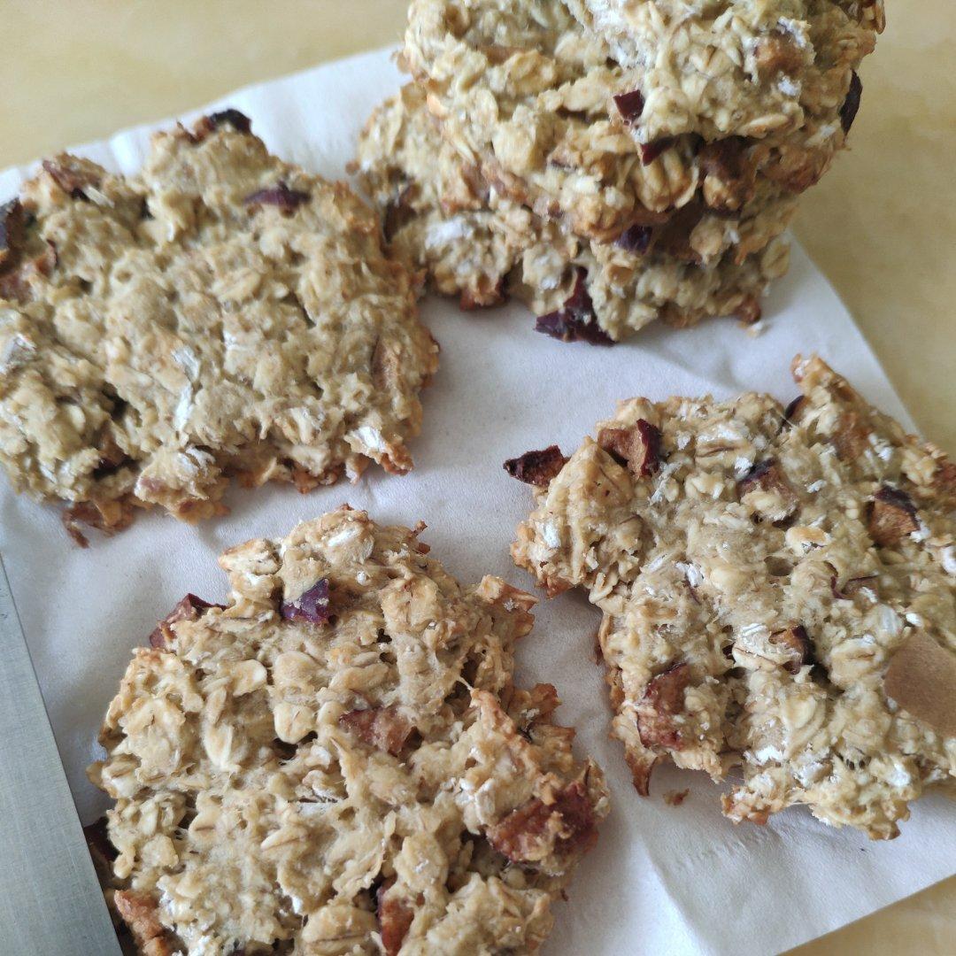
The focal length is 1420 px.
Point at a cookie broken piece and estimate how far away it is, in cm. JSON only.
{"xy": [343, 764], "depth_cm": 21.0}
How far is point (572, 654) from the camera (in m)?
0.239
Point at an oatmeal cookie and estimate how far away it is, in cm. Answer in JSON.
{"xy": [549, 253], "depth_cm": 24.8}
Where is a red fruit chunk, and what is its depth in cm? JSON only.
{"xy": [664, 707], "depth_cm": 21.6}
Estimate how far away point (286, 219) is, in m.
0.246
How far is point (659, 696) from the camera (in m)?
0.217
